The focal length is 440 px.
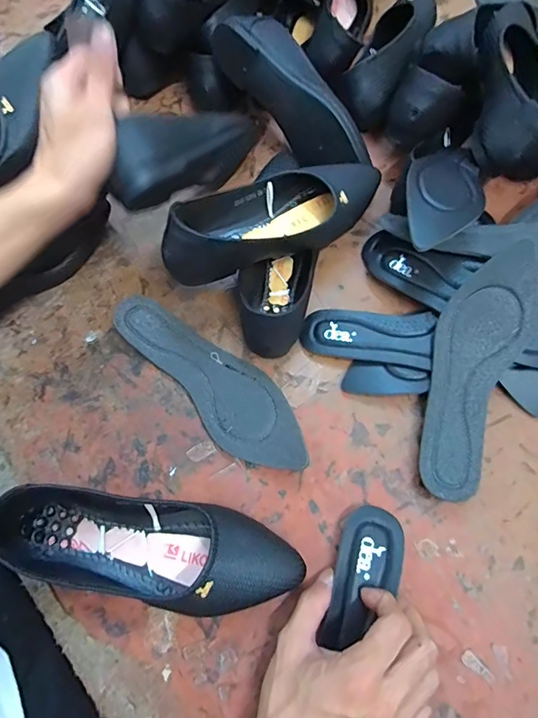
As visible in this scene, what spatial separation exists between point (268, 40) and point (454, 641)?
61.4cm

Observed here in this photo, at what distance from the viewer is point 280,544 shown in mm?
358

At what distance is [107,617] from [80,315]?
29.3 cm

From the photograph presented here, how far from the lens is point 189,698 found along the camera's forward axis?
1.125ft

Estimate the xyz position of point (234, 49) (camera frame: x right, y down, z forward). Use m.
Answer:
(-0.039, -0.352, 0.489)

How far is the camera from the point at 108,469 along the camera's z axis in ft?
1.341

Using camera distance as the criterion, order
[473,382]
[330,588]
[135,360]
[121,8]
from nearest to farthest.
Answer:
[330,588]
[473,382]
[135,360]
[121,8]

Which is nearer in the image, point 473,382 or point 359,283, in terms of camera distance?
point 473,382

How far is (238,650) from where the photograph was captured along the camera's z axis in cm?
35.6

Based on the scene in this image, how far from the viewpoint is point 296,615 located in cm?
34.1

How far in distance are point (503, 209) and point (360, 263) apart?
19.3cm

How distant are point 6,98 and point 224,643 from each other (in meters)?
0.495

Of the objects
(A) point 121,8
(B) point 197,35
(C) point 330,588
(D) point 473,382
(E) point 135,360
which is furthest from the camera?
(B) point 197,35

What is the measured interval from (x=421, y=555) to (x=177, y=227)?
349mm

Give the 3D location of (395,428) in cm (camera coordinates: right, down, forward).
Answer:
(12.1, 6.6, 42.2)

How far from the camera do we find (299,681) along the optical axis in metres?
0.304

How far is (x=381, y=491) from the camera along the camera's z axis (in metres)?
0.400

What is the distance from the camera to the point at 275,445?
0.401m

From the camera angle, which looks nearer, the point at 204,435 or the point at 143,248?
the point at 204,435

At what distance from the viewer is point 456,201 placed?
0.419m

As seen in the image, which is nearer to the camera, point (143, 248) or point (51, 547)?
point (51, 547)

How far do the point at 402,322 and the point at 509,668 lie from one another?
0.298 m

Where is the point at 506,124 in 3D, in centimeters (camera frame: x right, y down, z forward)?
(23.7, -23.4, 43.7)
